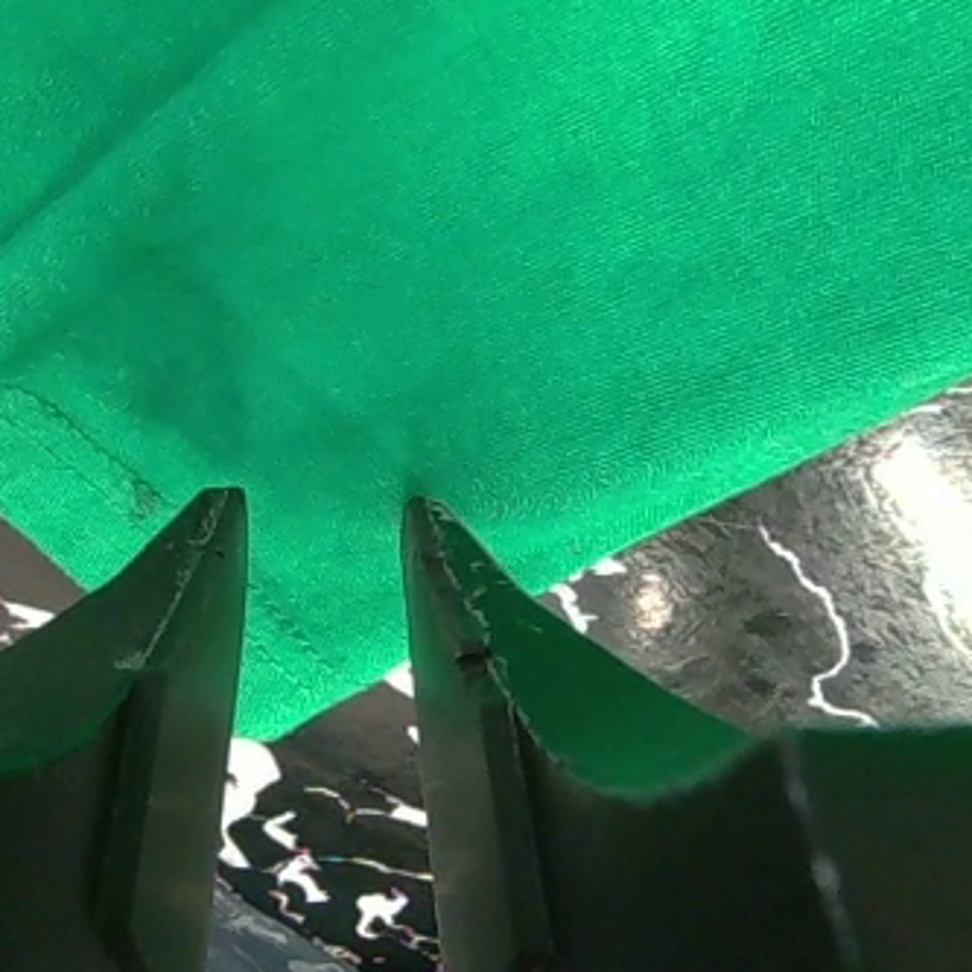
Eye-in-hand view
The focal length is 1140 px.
Input: In this image, how far are the gripper's fingertips from the green t-shirt at (523, 94) (mm)? Roughly is fine. Answer in a sentence.
Output: The fingertips are 61 millimetres from the green t-shirt at (523, 94).
